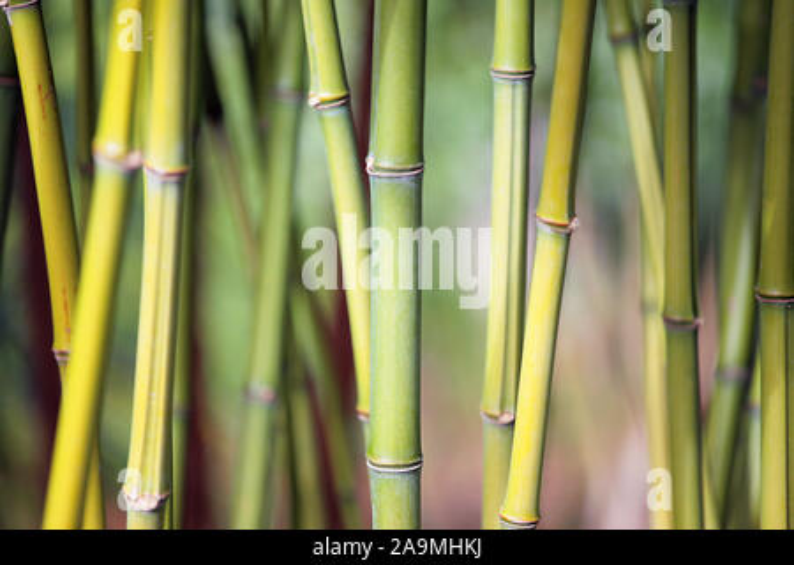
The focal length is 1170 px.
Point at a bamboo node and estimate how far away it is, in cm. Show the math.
Location: (394, 170)
Endpoints: (367, 170), (424, 170)
Apparent size = 424 - 367 = 57 px
True size ≈ 3.6 cm
Depth = focal length * true size / apparent size = 1170 * 3.6 / 57 = 73.9 cm
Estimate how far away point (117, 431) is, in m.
1.023
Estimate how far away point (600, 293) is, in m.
1.029
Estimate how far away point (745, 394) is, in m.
0.922
